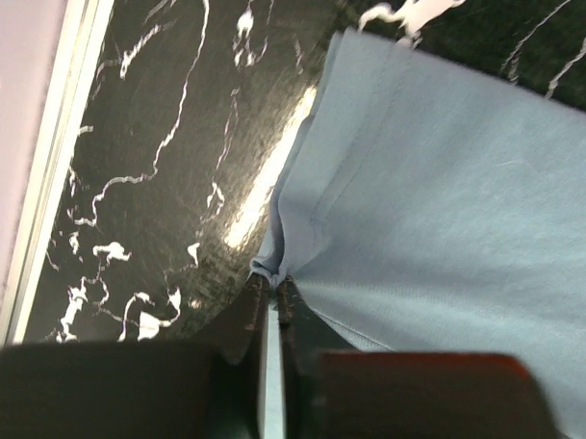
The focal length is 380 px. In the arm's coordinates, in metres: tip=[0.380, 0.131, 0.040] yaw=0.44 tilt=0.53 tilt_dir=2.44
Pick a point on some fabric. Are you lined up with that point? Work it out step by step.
Fabric: at (426, 228)
Going straight down, the gripper lands at: (285, 263)
Offset right in the image ≈ 0.056 m
Offset up in the image ≈ 0.021 m
Image right, in the arm's axes = (cos(yaw), sin(yaw)) = (cos(0.44), sin(0.44)) = (0.905, 0.426)
Image up, in the arm's axes = (-sin(yaw), cos(yaw)) = (-0.426, 0.905)
Move = offset right * image right + offset up * image up = 0.056 * (0.905, 0.426) + 0.021 * (-0.426, 0.905) = (0.042, 0.043) m
New position = tip + move = (0.380, 0.131) + (0.042, 0.043) = (0.422, 0.174) m
Length of the move = sqrt(0.042^2 + 0.043^2) = 0.060 m
Lined up (within 0.02 m)? 0.060 >= 0.02, so no
